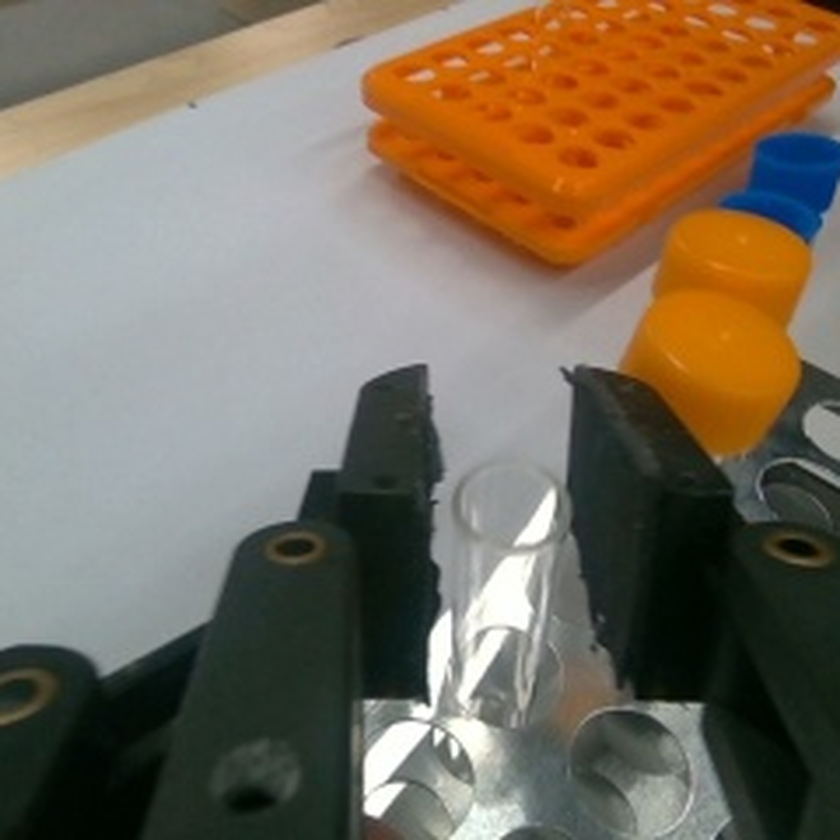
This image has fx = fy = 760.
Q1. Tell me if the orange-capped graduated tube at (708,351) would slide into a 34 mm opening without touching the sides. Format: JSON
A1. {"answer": true}

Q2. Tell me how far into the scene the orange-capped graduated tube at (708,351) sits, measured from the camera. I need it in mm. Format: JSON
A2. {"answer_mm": 79}

